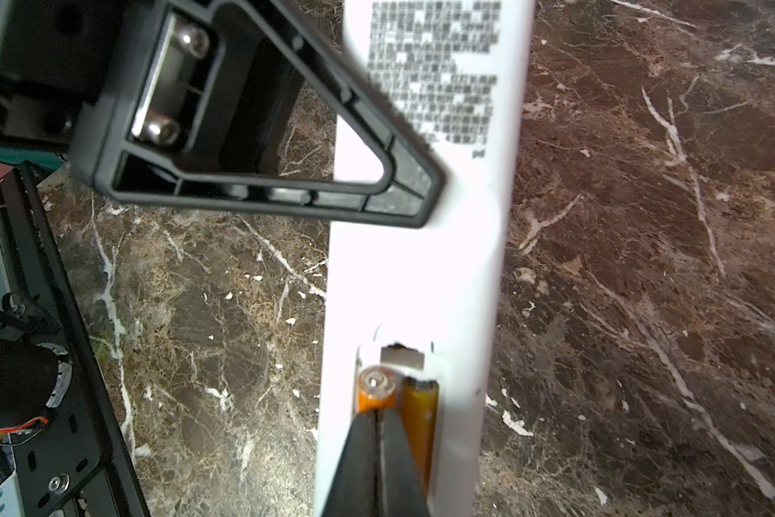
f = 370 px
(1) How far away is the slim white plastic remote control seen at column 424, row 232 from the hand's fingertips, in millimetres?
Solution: 50
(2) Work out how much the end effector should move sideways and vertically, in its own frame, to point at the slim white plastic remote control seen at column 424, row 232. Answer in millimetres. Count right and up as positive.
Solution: [15, 42]
